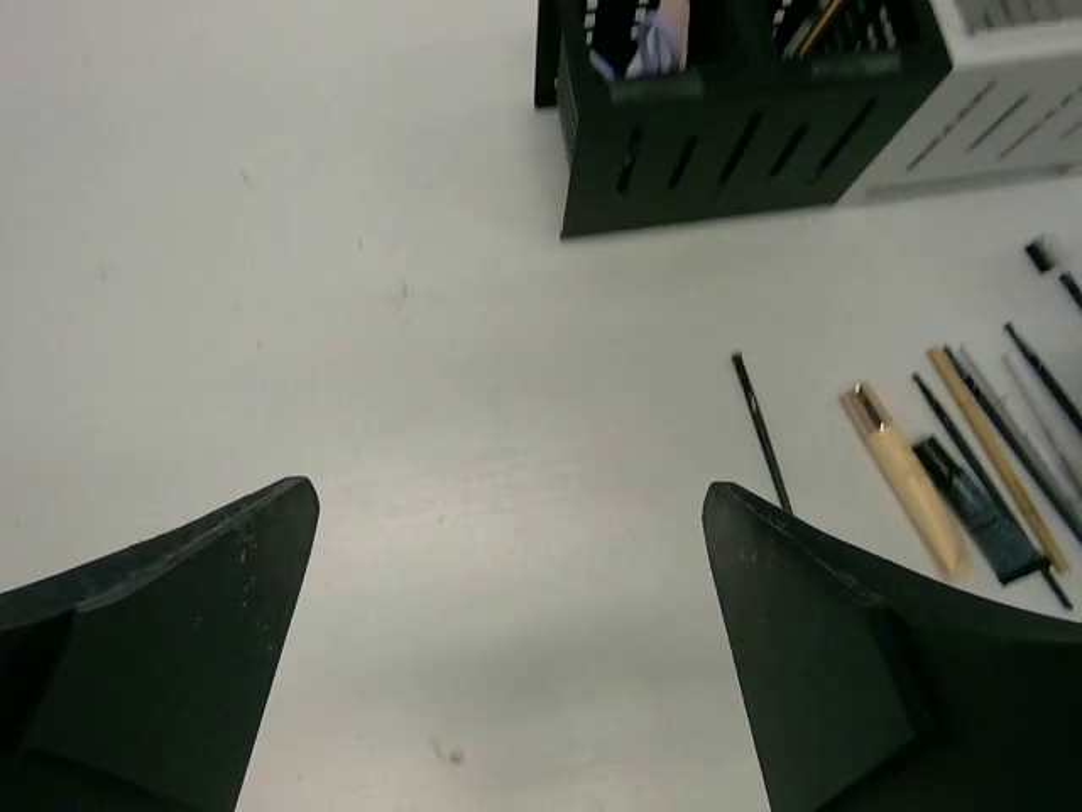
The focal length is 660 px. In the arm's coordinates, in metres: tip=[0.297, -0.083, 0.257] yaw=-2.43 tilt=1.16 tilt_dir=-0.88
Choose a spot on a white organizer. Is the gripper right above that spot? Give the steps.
White organizer: pixel (1001, 122)
Where the gripper would land: (504, 558)
Offset right in the image ≈ 0.281 m
Offset up in the image ≈ 0.241 m
Image right, in the arm's axes = (cos(yaw), sin(yaw)) = (cos(-2.43), sin(-2.43)) = (-0.757, -0.653)
Image up, in the arm's axes = (-sin(yaw), cos(yaw)) = (0.653, -0.757)
Move = offset right × image right + offset up × image up = 0.281 × (-0.757, -0.653) + 0.241 × (0.653, -0.757) = (-0.055, -0.366) m
Goal = tip + move = (0.297, -0.083) + (-0.055, -0.366) = (0.242, -0.449) m
Length of the move = √((-0.055)² + (-0.366)²) = 0.370 m
Lined up (within 0.02 m)? 0.370 ≥ 0.02, so no
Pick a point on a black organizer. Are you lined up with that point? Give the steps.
Black organizer: pixel (753, 131)
Where the gripper would land: (504, 558)
Offset right in the image ≈ 0.126 m
Offset up in the image ≈ 0.214 m
Image right, in the arm's axes = (cos(yaw), sin(yaw)) = (cos(-2.43), sin(-2.43)) = (-0.757, -0.653)
Image up, in the arm's axes = (-sin(yaw), cos(yaw)) = (0.653, -0.757)
Move = offset right × image right + offset up × image up = 0.126 × (-0.757, -0.653) + 0.214 × (0.653, -0.757) = (0.044, -0.244) m
Goal = tip + move = (0.297, -0.083) + (0.044, -0.244) = (0.341, -0.327) m
Length of the move = √(0.044² + (-0.244)²) = 0.248 m
Lined up (within 0.02 m)? 0.248 ≥ 0.02, so no
